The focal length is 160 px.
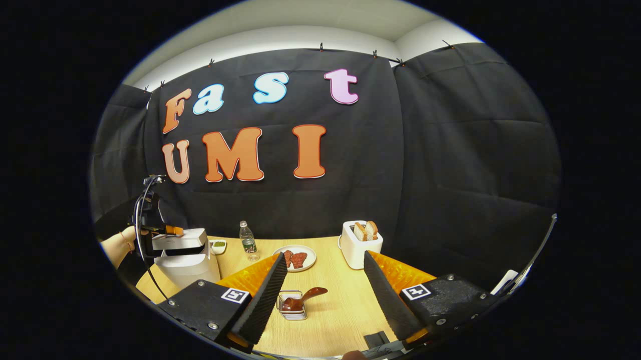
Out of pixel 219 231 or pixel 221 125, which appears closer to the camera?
pixel 221 125

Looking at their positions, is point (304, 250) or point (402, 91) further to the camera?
point (402, 91)

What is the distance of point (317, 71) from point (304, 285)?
3.788 feet

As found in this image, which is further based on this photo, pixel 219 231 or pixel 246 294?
pixel 219 231

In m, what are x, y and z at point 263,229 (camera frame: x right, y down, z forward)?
(-0.348, 0.307, 0.858)

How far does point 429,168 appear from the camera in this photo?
70.3cm

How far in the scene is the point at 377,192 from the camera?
0.895 metres

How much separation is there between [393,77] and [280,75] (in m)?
0.703

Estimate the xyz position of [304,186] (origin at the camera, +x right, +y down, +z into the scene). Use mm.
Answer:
(-95, 17, 836)

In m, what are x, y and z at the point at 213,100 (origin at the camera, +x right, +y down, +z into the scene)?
(-0.623, -0.539, 0.638)

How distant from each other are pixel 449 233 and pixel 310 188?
30.58 inches

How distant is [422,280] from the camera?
0.075 meters

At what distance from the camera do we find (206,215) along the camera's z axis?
79.2 cm

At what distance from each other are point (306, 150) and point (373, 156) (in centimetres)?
36.2

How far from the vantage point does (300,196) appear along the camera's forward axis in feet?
2.775

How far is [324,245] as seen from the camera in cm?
76.8

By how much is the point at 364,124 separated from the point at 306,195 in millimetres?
539

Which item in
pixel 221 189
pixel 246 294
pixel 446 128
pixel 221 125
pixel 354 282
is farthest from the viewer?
pixel 221 189

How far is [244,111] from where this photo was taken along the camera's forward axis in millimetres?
689

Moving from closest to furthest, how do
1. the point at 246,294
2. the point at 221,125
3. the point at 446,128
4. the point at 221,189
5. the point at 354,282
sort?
the point at 246,294, the point at 354,282, the point at 446,128, the point at 221,125, the point at 221,189

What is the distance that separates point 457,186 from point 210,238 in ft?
4.557

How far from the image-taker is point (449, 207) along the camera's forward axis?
1.927ft

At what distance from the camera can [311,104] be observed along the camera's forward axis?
0.738 m
